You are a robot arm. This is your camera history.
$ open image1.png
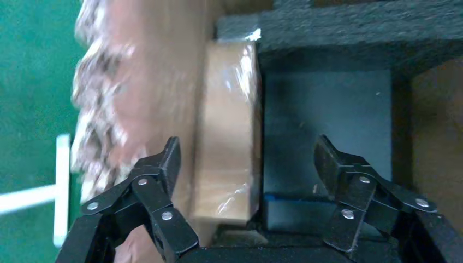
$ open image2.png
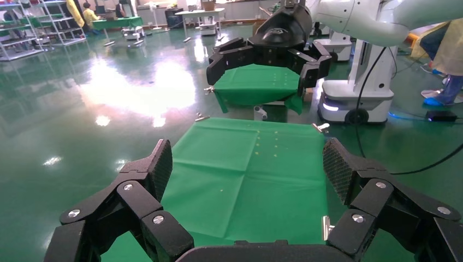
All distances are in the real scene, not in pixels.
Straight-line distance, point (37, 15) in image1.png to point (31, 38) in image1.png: 0.038 metres.
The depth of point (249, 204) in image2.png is 0.703 metres.
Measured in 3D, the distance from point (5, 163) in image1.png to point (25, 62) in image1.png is 0.177 metres.
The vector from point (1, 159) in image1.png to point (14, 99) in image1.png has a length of 0.106 metres.
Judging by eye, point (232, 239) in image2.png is 0.610 metres from the camera.
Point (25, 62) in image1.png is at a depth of 0.386 metres.
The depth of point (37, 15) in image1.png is 0.375 metres.
